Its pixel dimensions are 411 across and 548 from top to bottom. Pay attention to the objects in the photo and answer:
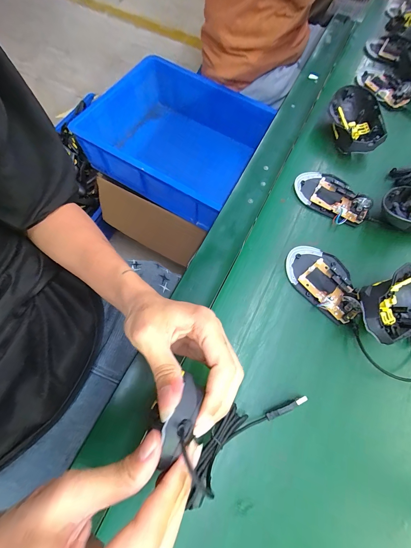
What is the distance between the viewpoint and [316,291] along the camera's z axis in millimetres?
310

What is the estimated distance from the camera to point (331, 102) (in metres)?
0.38

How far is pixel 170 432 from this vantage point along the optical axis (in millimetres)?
161

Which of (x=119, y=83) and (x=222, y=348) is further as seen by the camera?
(x=119, y=83)

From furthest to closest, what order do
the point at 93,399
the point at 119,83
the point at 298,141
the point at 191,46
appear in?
1. the point at 191,46
2. the point at 119,83
3. the point at 298,141
4. the point at 93,399

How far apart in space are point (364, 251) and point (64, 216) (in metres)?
0.40

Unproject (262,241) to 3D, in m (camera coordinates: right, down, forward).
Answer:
(0.081, -0.046, 0.344)

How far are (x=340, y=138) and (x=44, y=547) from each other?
530 mm

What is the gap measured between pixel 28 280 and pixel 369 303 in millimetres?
389

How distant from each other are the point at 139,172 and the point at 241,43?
0.42 m

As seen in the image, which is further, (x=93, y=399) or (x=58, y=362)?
(x=93, y=399)

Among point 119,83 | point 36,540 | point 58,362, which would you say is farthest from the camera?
point 119,83

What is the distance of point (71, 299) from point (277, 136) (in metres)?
0.41

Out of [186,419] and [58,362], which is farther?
[58,362]

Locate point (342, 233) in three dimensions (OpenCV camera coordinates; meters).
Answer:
(0.196, -0.059, 0.348)

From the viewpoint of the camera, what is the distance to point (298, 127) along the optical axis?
419 millimetres

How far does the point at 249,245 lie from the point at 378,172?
249mm

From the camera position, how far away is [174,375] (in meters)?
0.17

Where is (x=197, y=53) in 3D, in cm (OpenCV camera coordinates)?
(-4.9, -142.6, 157.3)

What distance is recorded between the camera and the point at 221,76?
720mm

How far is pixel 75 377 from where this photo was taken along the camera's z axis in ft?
0.97

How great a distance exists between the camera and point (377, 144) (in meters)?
0.37

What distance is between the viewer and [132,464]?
149mm
